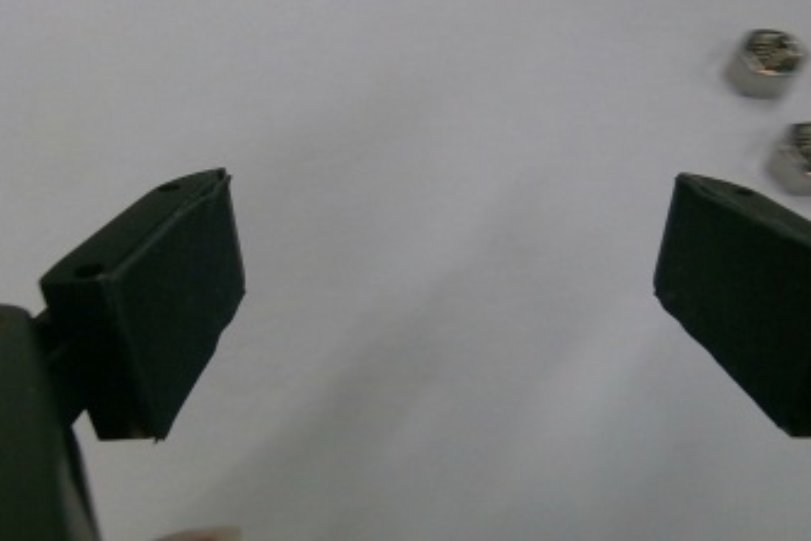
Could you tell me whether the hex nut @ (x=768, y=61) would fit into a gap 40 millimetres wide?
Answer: Yes
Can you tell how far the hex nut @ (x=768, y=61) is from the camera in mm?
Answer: 183
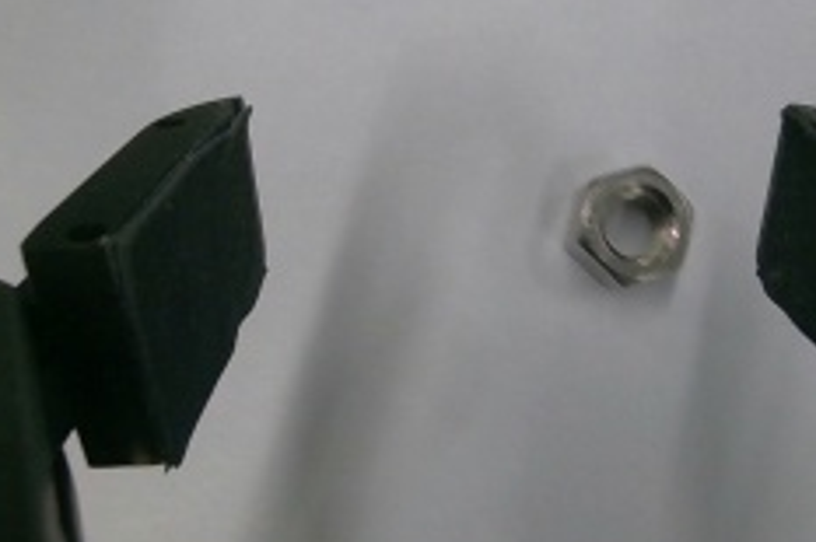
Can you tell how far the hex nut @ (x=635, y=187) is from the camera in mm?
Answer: 144
